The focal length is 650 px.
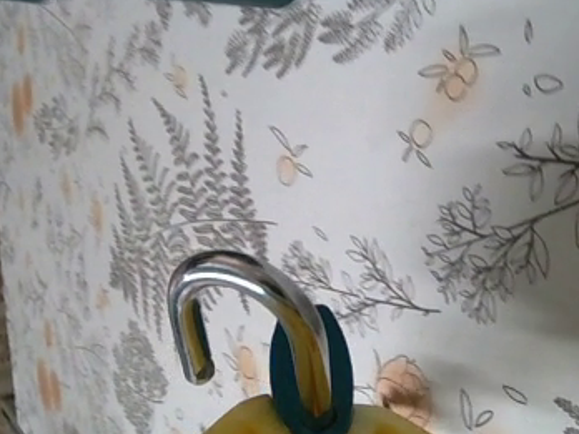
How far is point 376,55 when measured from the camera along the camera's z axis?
139 mm

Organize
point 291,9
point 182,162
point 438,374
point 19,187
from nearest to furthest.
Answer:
point 438,374 → point 291,9 → point 182,162 → point 19,187

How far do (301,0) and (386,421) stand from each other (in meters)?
0.111

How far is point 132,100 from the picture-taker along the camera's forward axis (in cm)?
26.9

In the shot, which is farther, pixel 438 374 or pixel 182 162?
pixel 182 162

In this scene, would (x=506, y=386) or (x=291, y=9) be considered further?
(x=291, y=9)

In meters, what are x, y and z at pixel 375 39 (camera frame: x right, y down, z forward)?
(0.019, -0.039, 0.139)

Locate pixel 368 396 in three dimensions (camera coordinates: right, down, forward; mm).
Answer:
(19, 42, 154)

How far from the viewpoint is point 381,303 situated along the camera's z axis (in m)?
0.146

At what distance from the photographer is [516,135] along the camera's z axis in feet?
0.364

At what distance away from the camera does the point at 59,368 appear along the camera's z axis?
43.6 cm

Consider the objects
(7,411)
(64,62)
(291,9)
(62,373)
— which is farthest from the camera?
(7,411)

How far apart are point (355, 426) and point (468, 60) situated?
0.070 metres

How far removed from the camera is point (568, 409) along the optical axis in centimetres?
10.8

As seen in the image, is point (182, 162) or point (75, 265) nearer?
point (182, 162)

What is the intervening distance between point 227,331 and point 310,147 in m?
0.079

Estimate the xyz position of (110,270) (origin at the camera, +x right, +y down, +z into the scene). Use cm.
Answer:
(-8.6, 2.5, 31.7)

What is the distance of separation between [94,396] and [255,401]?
11.97 inches

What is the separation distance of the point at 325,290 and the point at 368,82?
0.054m

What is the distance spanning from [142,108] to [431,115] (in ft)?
0.529

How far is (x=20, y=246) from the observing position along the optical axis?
0.512 m

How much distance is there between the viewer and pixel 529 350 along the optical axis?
4.47 inches

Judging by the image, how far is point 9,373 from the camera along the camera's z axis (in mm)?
692
